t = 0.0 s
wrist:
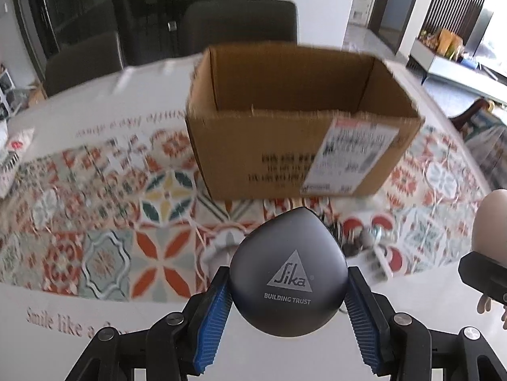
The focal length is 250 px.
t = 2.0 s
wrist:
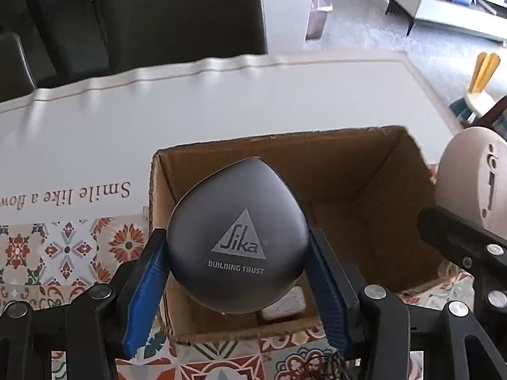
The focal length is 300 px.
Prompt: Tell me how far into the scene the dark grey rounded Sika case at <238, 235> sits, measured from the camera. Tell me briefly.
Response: That's 0.097 m.

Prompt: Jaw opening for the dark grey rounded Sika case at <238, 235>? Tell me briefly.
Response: Around 0.051 m across.

